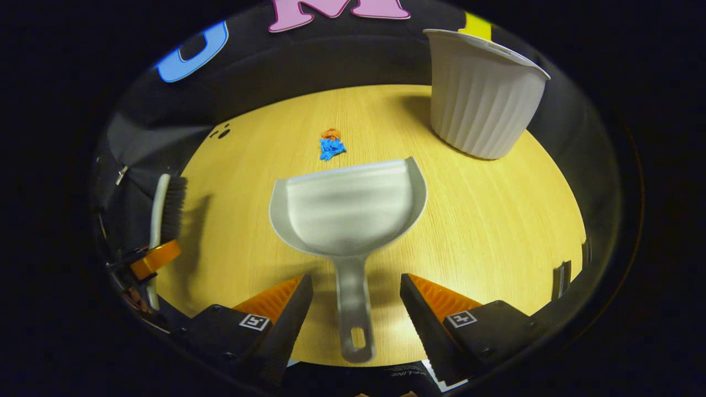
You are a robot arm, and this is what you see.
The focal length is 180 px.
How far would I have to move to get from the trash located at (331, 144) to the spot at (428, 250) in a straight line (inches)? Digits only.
8.9
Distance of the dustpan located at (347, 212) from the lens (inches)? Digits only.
8.8
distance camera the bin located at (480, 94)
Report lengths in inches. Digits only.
5.4
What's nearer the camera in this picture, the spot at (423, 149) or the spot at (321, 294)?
spot at (321, 294)
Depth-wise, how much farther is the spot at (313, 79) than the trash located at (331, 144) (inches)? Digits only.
5.3
